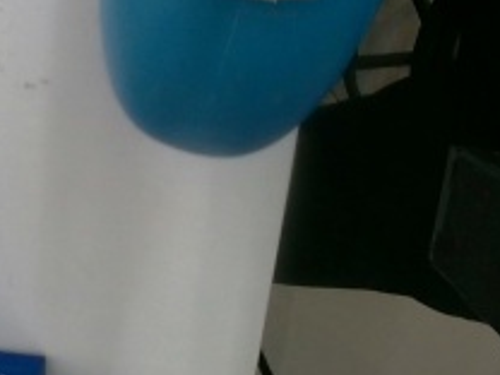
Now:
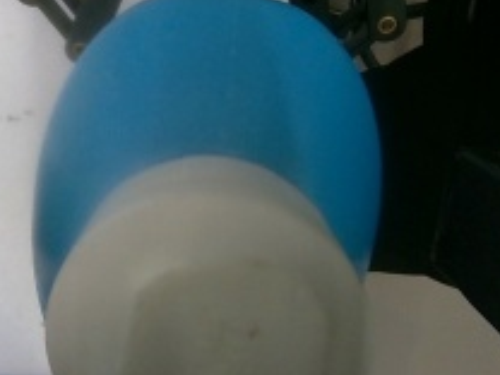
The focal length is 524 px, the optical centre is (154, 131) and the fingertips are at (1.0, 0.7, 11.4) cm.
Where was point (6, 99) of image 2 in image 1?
[25, 67]
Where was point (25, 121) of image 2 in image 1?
[40, 89]
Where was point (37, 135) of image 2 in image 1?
[51, 105]
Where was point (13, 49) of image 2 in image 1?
[38, 20]
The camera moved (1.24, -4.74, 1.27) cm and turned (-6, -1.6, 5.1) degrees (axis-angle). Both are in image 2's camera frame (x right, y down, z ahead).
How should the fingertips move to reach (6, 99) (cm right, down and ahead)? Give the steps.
In image 1: (25, 67)
Lens distortion: small
Without the rotation = (25, 67) rotated by (6, 1.6, -5.1) degrees = (31, 22)
Parallax in y = 22 - 99 = -77 px
Pixels from centre = 22 - 131 = -109 px
Depth = (focal length × move down - pixels from centre × move ahead) / parallax = (524 × (-4.74) - (-109) × 1.27) / (-77) = (-2483.76 - (-138.43)) / (-77) = -2345.33 / (-77) = 30.5 cm
Right of the camera = (x - centre x) × depth / focal length = (6 - 154) × 30.5 / 524 = -8.6 cm
Down from the camera = (y - centre y) × depth / focal length = (99 - 131) × 30.5 / 524 = -1.9 cm
From the fingertips = (right, down, depth) - fingertips = (-8.6, -1.9, 30.5) - (1.0, 0.7, 11.4) = (-9.6, -2.6, 19.1) cm
If I closed now, would that point be between the fingertips? no
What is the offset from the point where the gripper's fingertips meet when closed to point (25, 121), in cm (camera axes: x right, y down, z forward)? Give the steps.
In image 1: (40, 89)
Lens distortion: small
Without the rotation = (40, 89) rotated by (6, 1.6, -5.1) degrees = (48, 43)
Parallax in y = 43 - 121 = -78 px
Pixels from centre = 43 - 131 = -88 px
Depth = (focal length × move down - pixels from centre × move ahead) / parallax = (524 × (-4.74) - (-88) × 1.27) / (-78) = (-2483.76 - (-111.76)) / (-78) = -2372 / (-78) = 30.4 cm
Right of the camera = (x - centre x) × depth / focal length = (25 - 154) × 30.4 / 524 = -7.5 cm
Down from the camera = (y - centre y) × depth / focal length = (121 - 131) × 30.4 / 524 = -0.6 cm
From the fingertips = (right, down, depth) - fingertips = (-7.5, -0.6, 30.4) - (1.0, 0.7, 11.4) = (-8.5, -1.3, 19.0) cm
If I closed now, would that point be between the fingertips? no
